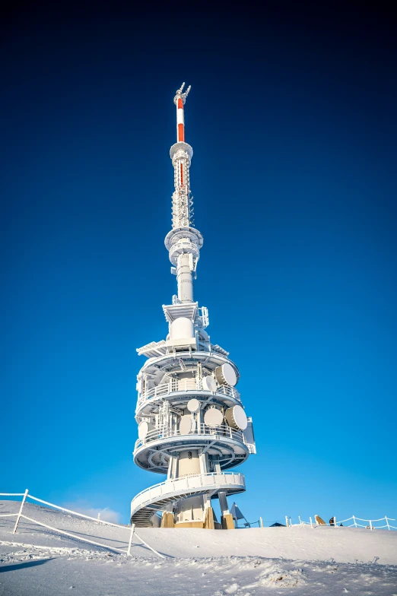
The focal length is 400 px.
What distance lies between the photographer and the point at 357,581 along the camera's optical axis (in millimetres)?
7660

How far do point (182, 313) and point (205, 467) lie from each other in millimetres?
16462

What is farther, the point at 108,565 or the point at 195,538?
the point at 195,538

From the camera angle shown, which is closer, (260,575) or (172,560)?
(260,575)

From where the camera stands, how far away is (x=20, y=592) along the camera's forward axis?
25.0 ft

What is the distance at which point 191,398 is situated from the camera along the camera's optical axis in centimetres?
3688

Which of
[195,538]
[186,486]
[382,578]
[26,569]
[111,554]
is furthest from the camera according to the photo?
[186,486]

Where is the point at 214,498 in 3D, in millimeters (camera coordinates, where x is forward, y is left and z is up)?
(35344, -1370, -17606)

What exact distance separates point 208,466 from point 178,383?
7890 millimetres

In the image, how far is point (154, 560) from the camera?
430 inches

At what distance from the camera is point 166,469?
41.5 metres

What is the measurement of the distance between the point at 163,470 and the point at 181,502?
7.91 m

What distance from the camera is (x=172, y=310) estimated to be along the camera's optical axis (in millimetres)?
44250

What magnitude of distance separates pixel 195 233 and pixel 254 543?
3901 cm

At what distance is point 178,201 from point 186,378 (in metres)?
27.7

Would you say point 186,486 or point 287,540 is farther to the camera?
point 186,486

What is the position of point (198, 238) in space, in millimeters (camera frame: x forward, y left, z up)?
(54000, 51, 8014)

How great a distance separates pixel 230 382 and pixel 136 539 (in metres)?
22.0

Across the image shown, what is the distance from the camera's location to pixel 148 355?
42.9 metres

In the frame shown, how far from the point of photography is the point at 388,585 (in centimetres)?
729

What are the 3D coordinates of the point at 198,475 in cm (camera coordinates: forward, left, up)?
(3102, 3, -1369)

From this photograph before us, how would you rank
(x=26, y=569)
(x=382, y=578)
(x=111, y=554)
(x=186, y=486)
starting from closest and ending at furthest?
1. (x=382, y=578)
2. (x=26, y=569)
3. (x=111, y=554)
4. (x=186, y=486)

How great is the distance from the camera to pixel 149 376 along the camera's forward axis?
41594 millimetres
